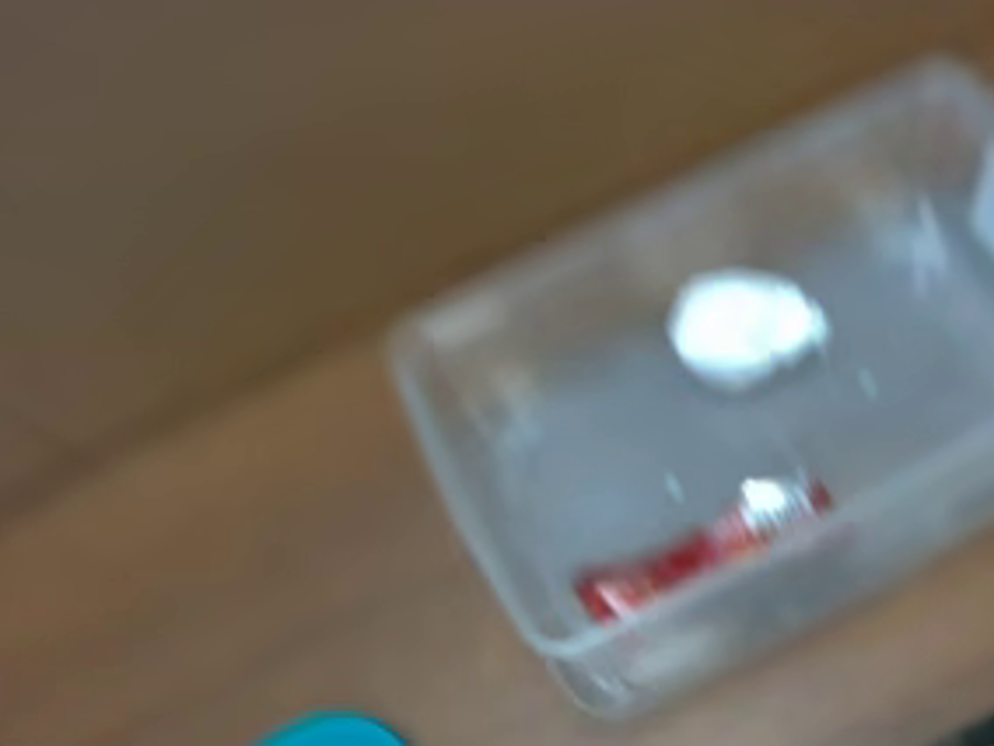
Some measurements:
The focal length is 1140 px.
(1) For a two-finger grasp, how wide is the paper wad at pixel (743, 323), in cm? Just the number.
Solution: 7.1
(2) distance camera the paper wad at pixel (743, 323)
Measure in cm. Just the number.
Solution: 60.1
